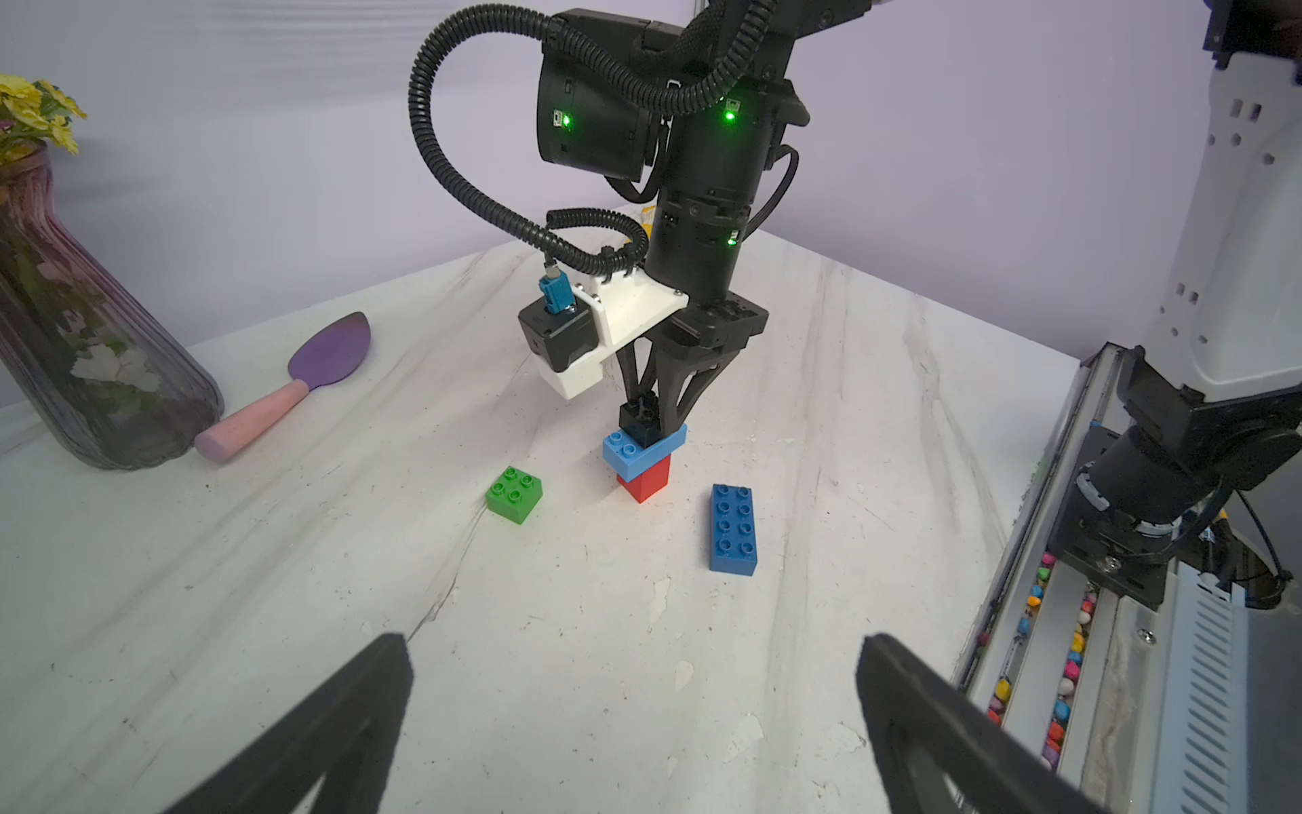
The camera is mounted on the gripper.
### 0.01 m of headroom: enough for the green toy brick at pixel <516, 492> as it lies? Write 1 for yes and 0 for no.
0

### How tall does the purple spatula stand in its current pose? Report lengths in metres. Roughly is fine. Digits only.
0.03

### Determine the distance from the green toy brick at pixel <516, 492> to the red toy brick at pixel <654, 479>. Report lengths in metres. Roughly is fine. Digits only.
0.11

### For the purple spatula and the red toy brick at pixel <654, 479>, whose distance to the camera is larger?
purple spatula

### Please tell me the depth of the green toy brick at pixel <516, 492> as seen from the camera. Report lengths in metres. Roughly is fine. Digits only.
0.36

